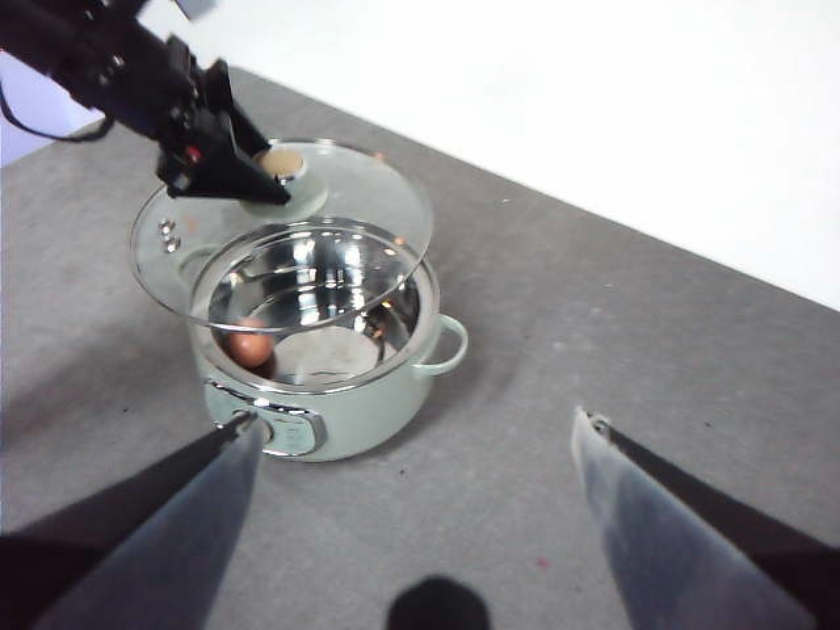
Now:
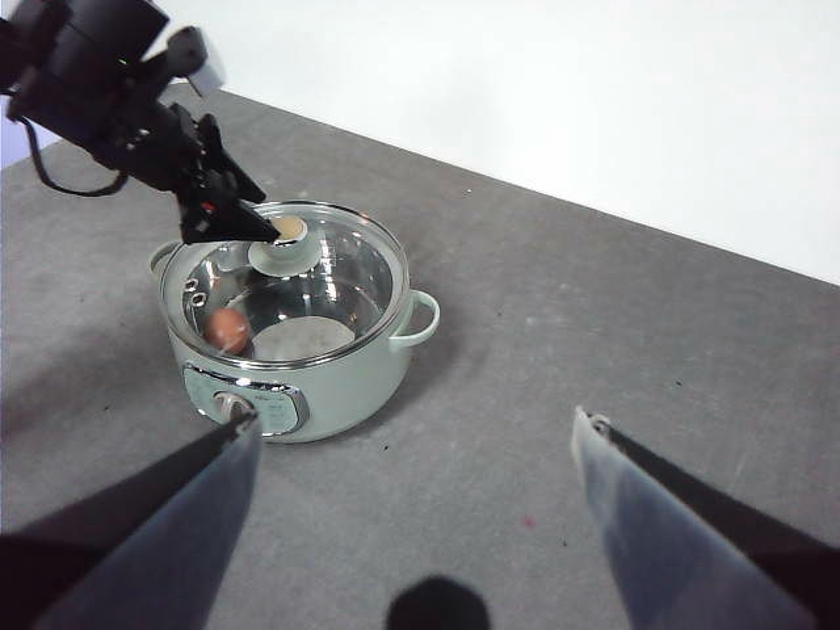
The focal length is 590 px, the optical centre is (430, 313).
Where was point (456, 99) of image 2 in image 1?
[497, 105]
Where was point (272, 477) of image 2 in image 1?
[285, 495]
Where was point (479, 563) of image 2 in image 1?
[489, 603]
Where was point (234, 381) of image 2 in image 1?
[252, 401]
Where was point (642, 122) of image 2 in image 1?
[691, 145]
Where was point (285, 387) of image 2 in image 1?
[304, 411]
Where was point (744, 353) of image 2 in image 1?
[779, 397]
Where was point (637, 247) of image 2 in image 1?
[674, 273]
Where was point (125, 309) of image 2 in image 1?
[150, 306]
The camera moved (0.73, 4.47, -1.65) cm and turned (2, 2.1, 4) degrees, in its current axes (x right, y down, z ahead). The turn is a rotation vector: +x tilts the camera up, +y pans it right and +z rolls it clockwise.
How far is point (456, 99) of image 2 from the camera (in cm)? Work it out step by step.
Match in image 1: (497, 105)
Lens distortion: small
Without the rotation = (497, 105) rotated by (-2, -2.1, -4) degrees = (461, 125)
Shift in y = 125 - 99 = 26 px
Pixels from centre = 125 - 313 = -188 px
Depth = (focal length × move down - pixels from centre × move ahead) / shift = (590 × 4.47 - (-188) × (-1.65)) / 26 = (2637.3 - 310.2) / 26 = 2327.1 / 26 = 89.5 cm
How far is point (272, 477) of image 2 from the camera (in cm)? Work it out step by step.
Match in image 1: (285, 495)
Lens distortion: small
Without the rotation = (285, 495) rotated by (-2, -2.1, -4) degrees = (274, 530)
Shift in y = 530 - 477 = 53 px
Pixels from centre = 530 - 313 = 217 px
Depth = (focal length × move down - pixels from centre × move ahead) / shift = (590 × 4.47 - 217 × (-1.65)) / 53 = (2637.3 - (-358.05)) / 53 = 2995.35 / 53 = 56.5 cm
